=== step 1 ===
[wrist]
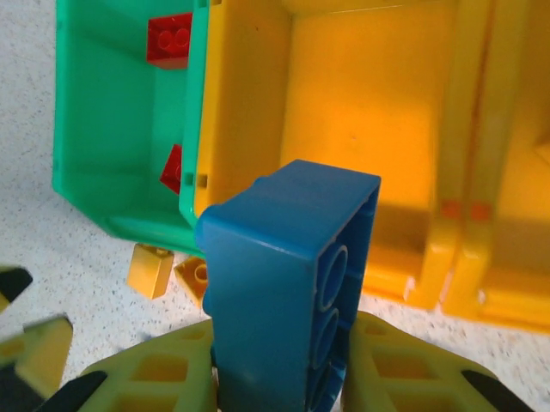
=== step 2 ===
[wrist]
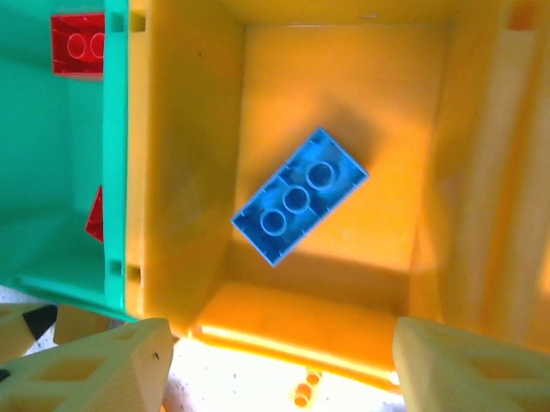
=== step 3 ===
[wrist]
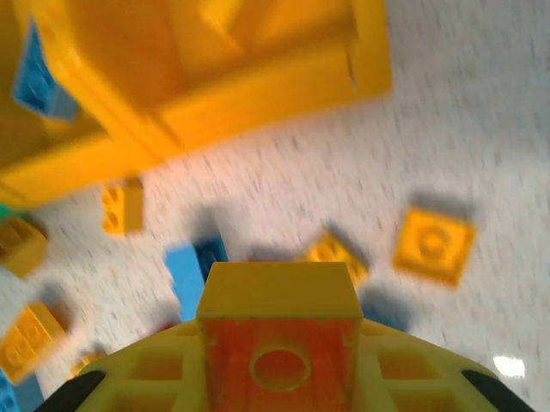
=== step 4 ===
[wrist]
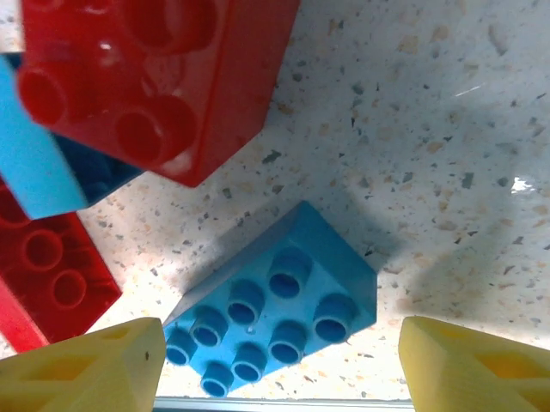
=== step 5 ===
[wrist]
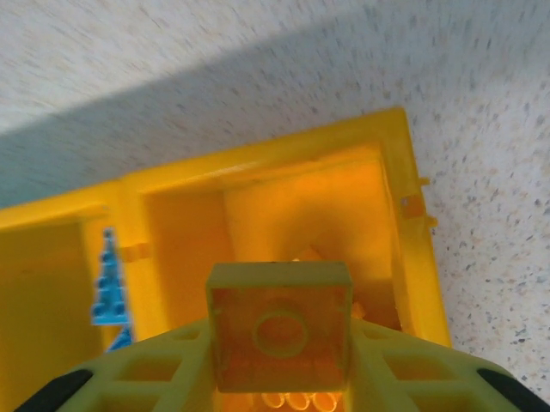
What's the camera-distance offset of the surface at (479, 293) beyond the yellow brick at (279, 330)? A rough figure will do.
About 10 cm
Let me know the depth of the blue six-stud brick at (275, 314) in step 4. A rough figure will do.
About 9 cm
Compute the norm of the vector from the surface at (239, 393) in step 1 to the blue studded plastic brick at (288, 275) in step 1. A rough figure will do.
About 4 cm
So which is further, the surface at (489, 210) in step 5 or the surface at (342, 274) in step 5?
The surface at (489, 210) in step 5
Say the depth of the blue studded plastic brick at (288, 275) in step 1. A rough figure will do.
About 5 cm
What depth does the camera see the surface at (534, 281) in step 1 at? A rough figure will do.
About 16 cm
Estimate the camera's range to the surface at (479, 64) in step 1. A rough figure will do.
About 12 cm
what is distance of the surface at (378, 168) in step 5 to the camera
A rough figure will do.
About 19 cm
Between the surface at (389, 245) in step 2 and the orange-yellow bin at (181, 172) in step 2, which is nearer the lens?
The orange-yellow bin at (181, 172) in step 2
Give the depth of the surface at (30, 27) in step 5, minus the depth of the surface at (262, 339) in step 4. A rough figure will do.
16 cm
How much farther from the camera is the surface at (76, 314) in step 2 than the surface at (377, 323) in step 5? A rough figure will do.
3 cm
